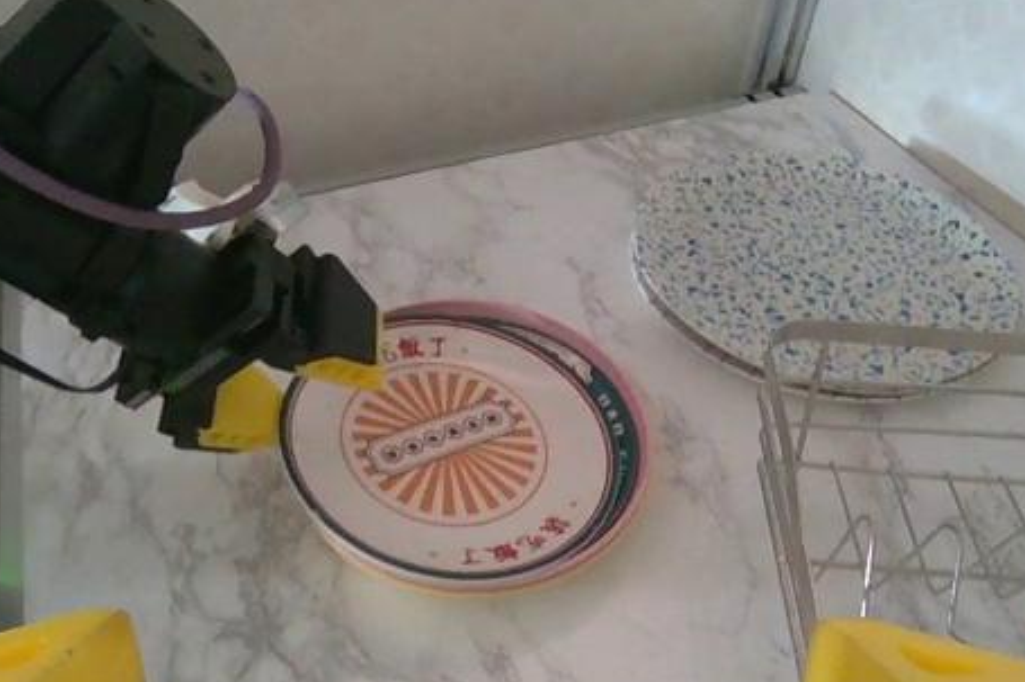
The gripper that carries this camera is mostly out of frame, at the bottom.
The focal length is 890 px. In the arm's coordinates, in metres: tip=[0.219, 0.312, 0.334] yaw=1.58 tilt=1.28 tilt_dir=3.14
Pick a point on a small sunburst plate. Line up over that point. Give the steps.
Small sunburst plate: at (451, 449)
Where the gripper would land: below the picture
Error right in the picture ≈ -0.005 m
Error up in the picture ≈ 0.270 m
Picture right, in the arm's axes = (cos(yaw), sin(yaw)) = (cos(1.58), sin(1.58)) = (-0.009, 1.000)
Picture up, in the arm's axes = (-sin(yaw), cos(yaw)) = (-1.000, -0.009)
Move = error right · picture right + error up · picture up = -0.005 · (-0.009, 1.000) + 0.270 · (-1.000, -0.009) = (-0.270, -0.007) m
Target = tip + move = (0.219, 0.312) + (-0.270, -0.007) = (-0.051, 0.305) m
Distance to move = √((-0.270)² + (-0.007)²) = 0.270 m
Lined up before moving (within 0.02 m)? 0.270 ≥ 0.02, so no
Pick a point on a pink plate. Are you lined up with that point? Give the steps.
Pink plate: at (631, 449)
Where the gripper would land: below the picture
Error right in the picture ≈ 0.092 m
Error up in the picture ≈ 0.265 m
Picture right, in the arm's axes = (cos(yaw), sin(yaw)) = (cos(1.58), sin(1.58)) = (-0.009, 1.000)
Picture up, in the arm's axes = (-sin(yaw), cos(yaw)) = (-1.000, -0.009)
Move = error right · picture right + error up · picture up = 0.092 · (-0.009, 1.000) + 0.265 · (-1.000, -0.009) = (-0.266, 0.090) m
Target = tip + move = (0.219, 0.312) + (-0.266, 0.090) = (-0.047, 0.402) m
Distance to move = √((-0.266)² + 0.090²) = 0.281 m
Lined up (within 0.02 m)? 0.281 ≥ 0.02, so no
